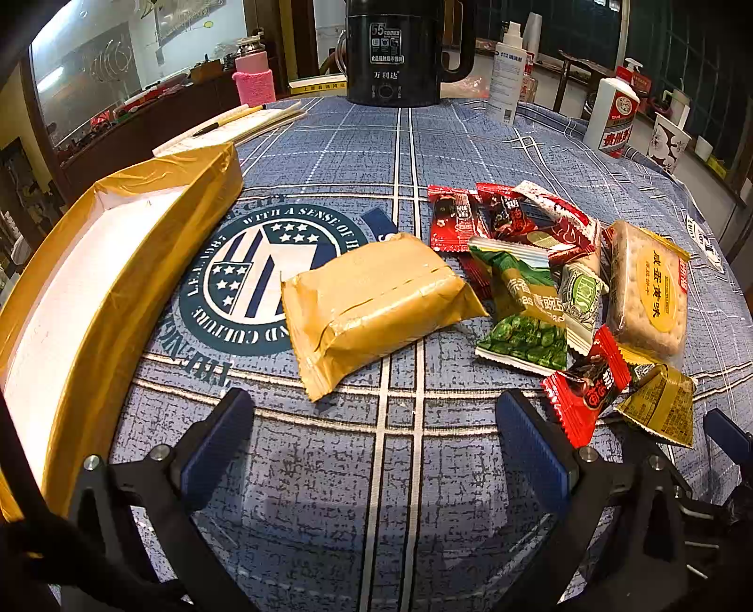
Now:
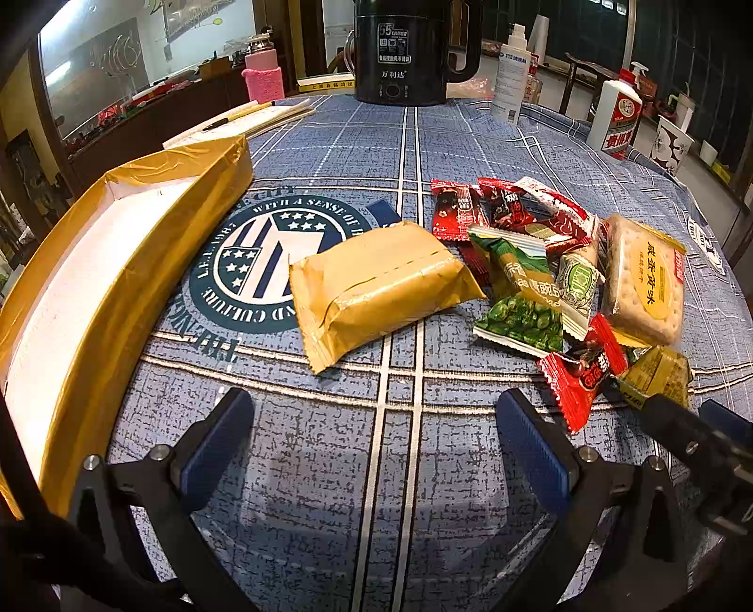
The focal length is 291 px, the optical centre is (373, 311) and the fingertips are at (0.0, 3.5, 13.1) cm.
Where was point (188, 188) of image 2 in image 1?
[177, 198]
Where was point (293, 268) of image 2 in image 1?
[286, 285]
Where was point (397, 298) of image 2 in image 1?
[396, 321]
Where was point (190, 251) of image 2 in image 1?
[179, 266]
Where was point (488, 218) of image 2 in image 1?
[488, 226]
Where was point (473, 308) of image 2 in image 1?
[474, 324]
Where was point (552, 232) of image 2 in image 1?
[555, 240]
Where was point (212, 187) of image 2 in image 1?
[200, 198]
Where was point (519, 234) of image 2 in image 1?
[522, 245]
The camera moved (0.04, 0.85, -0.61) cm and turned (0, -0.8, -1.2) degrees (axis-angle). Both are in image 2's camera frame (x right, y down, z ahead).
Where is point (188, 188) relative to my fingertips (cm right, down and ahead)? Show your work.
In image 1: (177, 198)
Lens distortion: too large to triangulate
Depth ≈ 14.1 cm
Right of the camera ≈ -11.4 cm
Down from the camera ≈ -7.6 cm
From the fingertips = (right, down, depth) − fingertips = (-11.4, -7.6, 14.1) − (0.0, 3.5, 13.1) = (-11.4, -11.1, 1.0) cm
Between the fingers? no
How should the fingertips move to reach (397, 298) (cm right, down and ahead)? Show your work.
In image 1: (396, 321)
Lens distortion: small
Without the rotation = (396, 321) rotated by (0, 0.8, 1.2) degrees = (400, 322)
Shift in y = 322 − 298 = 24 px
Pixels from centre = 322 − 311 = 11 px
Depth = (focal length × move down − pixels from centre × move ahead) / shift = (291 × 0.85 − 11 × (-0.61)) / 24 = (247.35 − (-6.71)) / 24 = 254.06 / 24 = 10.6 cm
Right of the camera = (x − centre x) × depth / focal length = (397 − 373) × 10.6 / 291 = 0.9 cm
Down from the camera = (y − centre y) × depth / focal length = (298 − 311) × 10.6 / 291 = -0.5 cm
From the fingertips = (right, down, depth) − fingertips = (0.9, -0.5, 10.6) − (0.0, 3.5, 13.1) = (0.9, -4.0, -2.5) cm
Between the fingers? no
